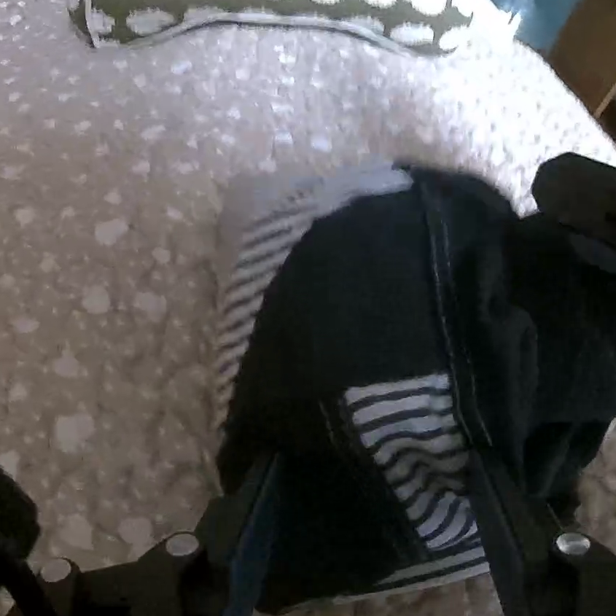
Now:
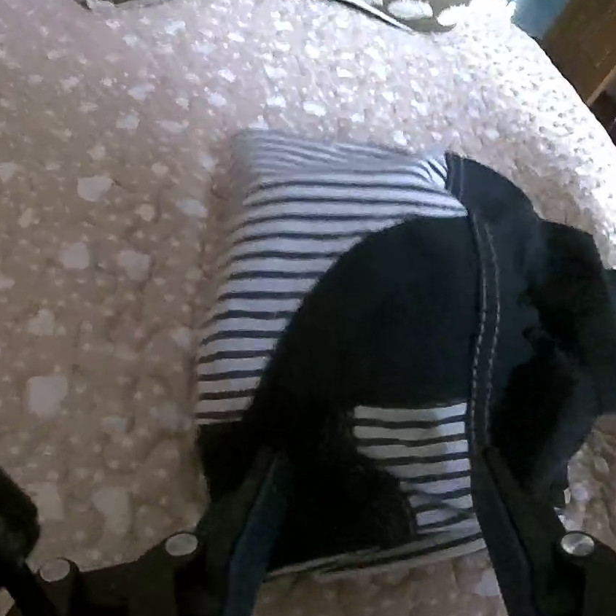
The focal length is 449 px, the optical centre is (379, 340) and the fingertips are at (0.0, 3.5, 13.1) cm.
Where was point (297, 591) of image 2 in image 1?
[316, 614]
